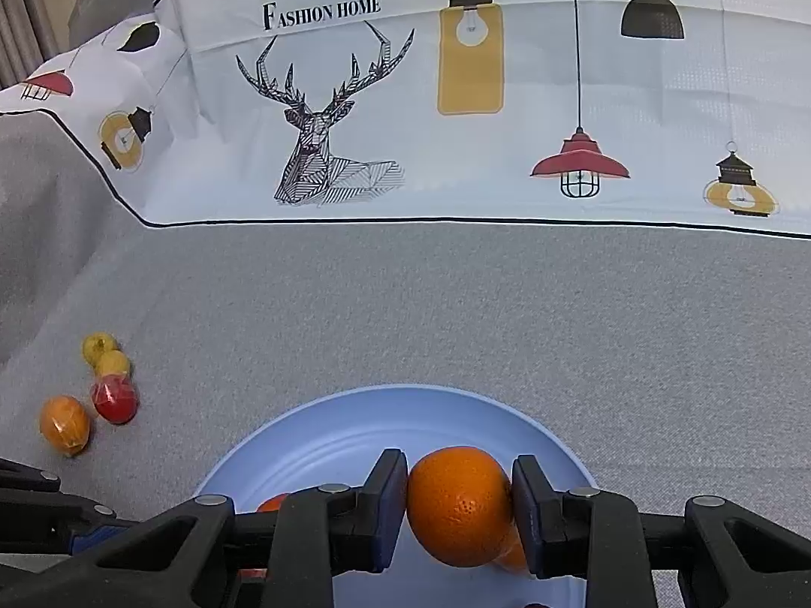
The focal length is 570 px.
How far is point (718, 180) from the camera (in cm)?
42.7
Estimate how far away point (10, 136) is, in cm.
35.3
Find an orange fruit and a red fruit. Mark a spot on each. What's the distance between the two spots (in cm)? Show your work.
Orange fruit: pixel (459, 493), depth ≈ 13.3 cm
Red fruit: pixel (113, 395), depth ≈ 30.8 cm
Offset across the image ≈ 21.9 cm
Depth offset = 30.8 − 13.3 = 17.5 cm
Distance = √(offset across the image² + depth offset²) = √(21.9² + 17.5²) = 28.0 cm
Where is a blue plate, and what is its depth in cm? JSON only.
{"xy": [330, 439], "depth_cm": 28.4}
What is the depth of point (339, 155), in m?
0.51
